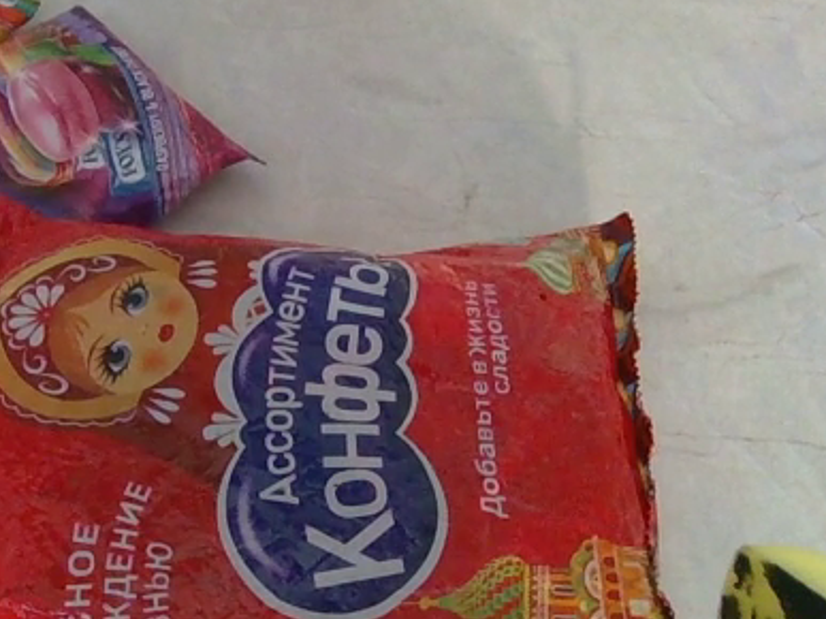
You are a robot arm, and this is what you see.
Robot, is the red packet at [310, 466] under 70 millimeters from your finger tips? no
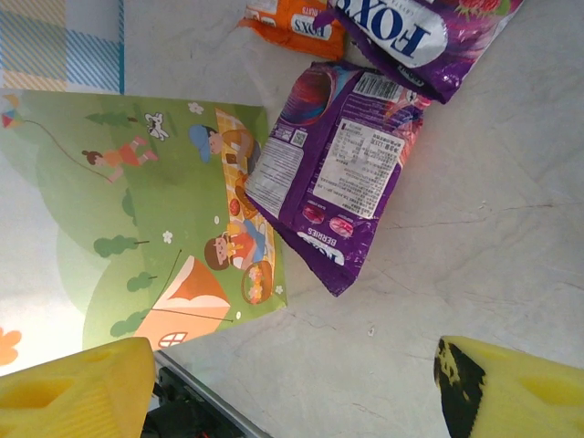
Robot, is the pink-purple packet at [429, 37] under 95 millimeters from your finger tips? no
